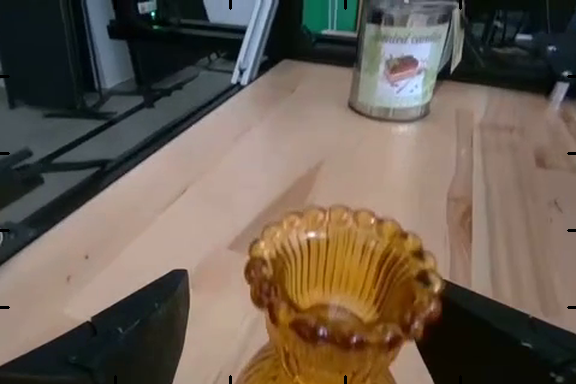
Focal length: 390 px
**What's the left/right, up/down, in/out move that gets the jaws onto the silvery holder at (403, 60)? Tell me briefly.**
The move is 103 millimeters to the right, 64 millimeters up and 252 millimeters forward.

